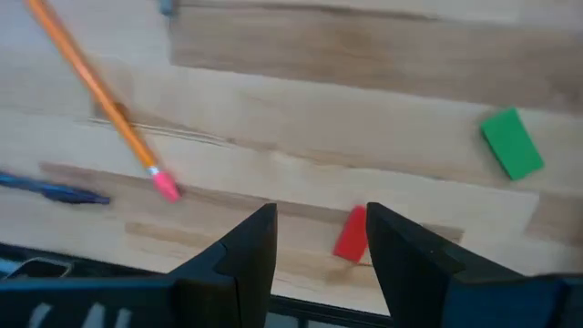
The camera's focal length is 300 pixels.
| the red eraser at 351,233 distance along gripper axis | 9.6 centimetres. |
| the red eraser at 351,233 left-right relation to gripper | Right. |
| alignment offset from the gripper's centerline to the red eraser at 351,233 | Right 3.0 centimetres, down 7.1 centimetres. |
